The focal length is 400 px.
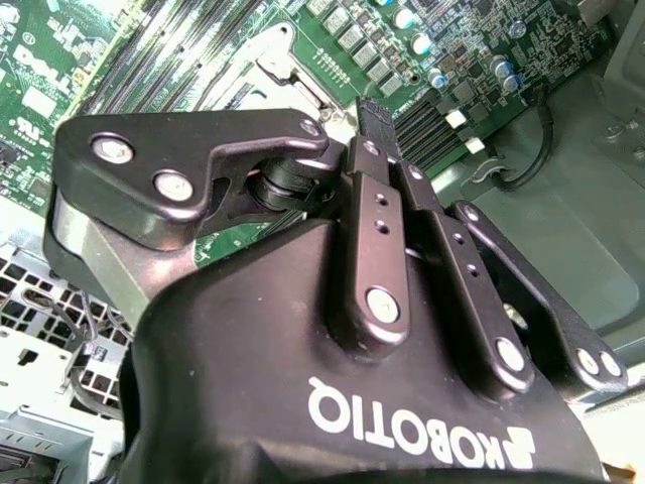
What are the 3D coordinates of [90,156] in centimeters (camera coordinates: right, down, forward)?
(-3.7, -1.3, 6.3)

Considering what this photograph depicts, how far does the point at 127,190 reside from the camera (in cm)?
6.3

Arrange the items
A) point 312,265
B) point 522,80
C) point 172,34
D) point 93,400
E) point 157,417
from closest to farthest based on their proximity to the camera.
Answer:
point 157,417 < point 312,265 < point 172,34 < point 522,80 < point 93,400

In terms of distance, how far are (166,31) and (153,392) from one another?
0.185m

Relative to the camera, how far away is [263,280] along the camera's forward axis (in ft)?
0.208

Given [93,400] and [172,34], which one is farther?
[93,400]

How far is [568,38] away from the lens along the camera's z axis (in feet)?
0.643

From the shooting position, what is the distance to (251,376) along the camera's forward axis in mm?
51

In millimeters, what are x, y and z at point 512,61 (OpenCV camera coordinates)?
(97, -91, 201)

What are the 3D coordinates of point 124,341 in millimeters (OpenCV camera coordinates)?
(-156, 79, 315)

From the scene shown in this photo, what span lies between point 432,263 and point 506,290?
2.7 centimetres

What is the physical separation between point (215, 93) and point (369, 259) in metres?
0.166

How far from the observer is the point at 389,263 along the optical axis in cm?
7.1

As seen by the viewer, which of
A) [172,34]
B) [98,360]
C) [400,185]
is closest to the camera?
[400,185]

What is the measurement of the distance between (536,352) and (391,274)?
0.044 meters

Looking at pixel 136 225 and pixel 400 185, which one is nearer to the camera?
pixel 136 225

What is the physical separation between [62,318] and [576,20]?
34.9 centimetres

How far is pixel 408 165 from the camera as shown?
11.9 centimetres

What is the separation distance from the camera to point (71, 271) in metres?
0.083

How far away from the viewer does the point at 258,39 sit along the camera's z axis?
0.189 m

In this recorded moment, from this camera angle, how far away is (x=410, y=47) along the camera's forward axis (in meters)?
0.195

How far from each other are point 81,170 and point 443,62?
18.5 cm
